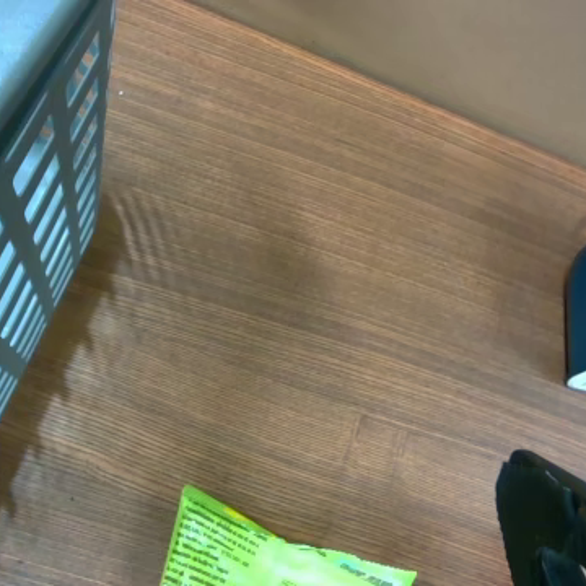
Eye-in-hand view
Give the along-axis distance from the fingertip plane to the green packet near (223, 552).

141 millimeters.

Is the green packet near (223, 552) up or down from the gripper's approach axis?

Down.

